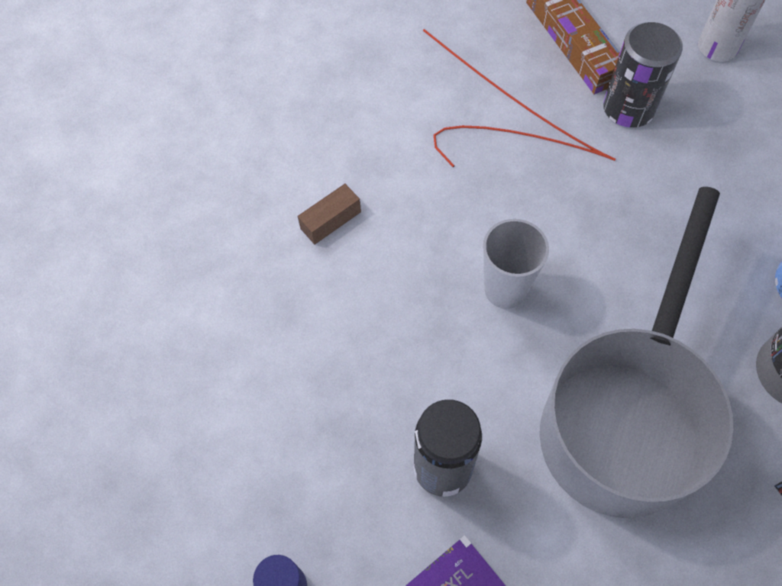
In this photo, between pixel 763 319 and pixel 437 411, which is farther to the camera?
pixel 763 319

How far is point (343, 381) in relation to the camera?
2.935 ft

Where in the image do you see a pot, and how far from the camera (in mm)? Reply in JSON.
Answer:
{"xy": [641, 406], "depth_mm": 873}

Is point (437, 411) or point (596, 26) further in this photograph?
point (596, 26)

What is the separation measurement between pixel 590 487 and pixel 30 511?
0.562m

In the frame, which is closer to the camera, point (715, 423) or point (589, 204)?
point (715, 423)

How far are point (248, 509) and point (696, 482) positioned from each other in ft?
1.454

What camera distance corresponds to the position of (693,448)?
33.55 inches

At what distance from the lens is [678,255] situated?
83.6 cm

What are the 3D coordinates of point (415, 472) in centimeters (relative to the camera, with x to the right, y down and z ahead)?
(2.5, 18.1, 82.5)

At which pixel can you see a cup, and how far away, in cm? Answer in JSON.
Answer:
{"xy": [514, 256], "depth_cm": 91.6}

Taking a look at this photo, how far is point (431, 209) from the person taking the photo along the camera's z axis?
3.238 ft

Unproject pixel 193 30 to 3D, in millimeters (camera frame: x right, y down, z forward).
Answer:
(-269, -358, 1116)

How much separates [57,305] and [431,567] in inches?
20.16

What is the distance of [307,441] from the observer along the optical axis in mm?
867

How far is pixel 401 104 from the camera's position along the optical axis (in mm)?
1055

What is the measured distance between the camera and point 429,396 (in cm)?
88.6

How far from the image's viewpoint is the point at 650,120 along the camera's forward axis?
1027 millimetres

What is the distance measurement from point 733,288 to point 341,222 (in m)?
0.457
